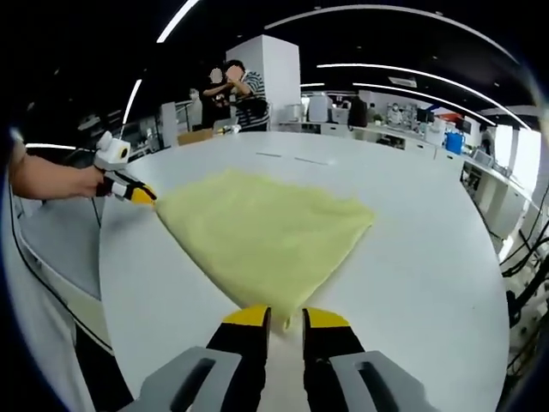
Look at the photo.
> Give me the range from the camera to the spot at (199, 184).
37.5 cm
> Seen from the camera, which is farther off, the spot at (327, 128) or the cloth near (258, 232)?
the spot at (327, 128)
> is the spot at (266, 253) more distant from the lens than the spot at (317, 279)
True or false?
true
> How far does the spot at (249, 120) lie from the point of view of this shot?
150.4 cm
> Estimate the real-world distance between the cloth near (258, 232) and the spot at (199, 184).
24.0 cm
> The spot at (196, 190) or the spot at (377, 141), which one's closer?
the spot at (196, 190)
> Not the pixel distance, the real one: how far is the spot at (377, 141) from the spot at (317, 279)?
490.1 cm
